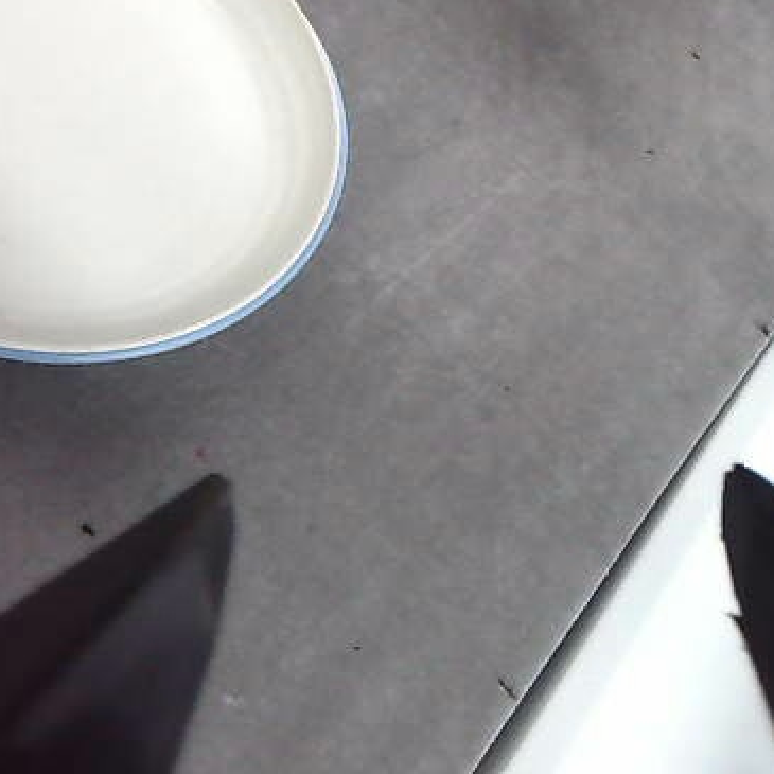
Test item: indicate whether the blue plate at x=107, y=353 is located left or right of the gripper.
Left
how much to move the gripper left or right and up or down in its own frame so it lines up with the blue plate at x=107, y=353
Left: 12 centimeters, down: 6 centimeters
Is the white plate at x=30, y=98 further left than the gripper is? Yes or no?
Yes
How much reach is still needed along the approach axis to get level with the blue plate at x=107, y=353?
~17 centimeters
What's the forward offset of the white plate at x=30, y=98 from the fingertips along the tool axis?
~24 centimeters
